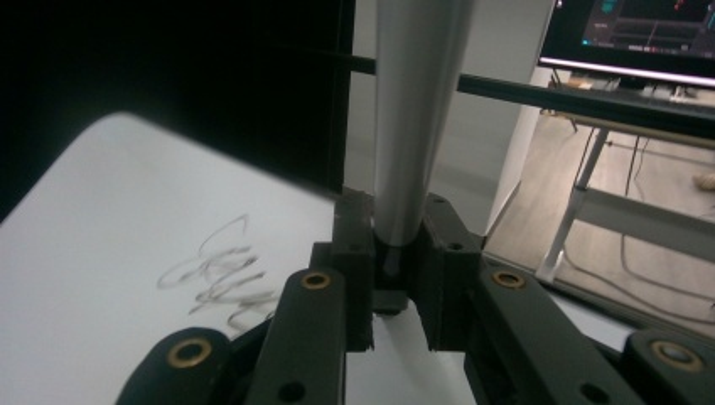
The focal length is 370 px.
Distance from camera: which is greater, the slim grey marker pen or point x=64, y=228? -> point x=64, y=228
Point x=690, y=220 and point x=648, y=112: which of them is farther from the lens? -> point x=690, y=220
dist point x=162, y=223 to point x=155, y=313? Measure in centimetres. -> 4.2
